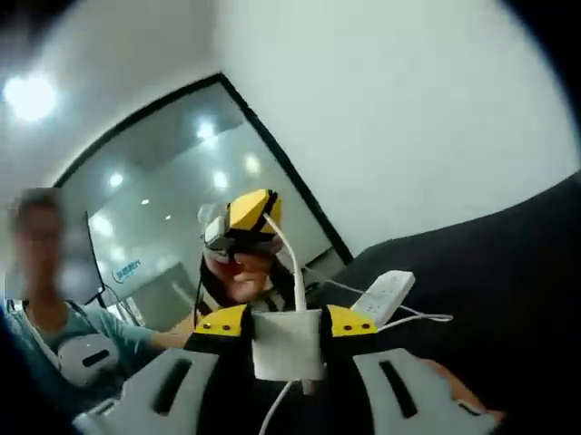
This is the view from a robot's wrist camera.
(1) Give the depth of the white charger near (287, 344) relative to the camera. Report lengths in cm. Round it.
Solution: 8
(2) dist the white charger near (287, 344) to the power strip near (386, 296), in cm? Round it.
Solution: 31
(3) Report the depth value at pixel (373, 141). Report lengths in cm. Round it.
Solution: 51
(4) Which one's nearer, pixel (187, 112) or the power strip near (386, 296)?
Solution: power strip near (386, 296)
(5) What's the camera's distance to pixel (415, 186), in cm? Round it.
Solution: 46
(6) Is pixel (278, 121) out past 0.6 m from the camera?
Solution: Yes.
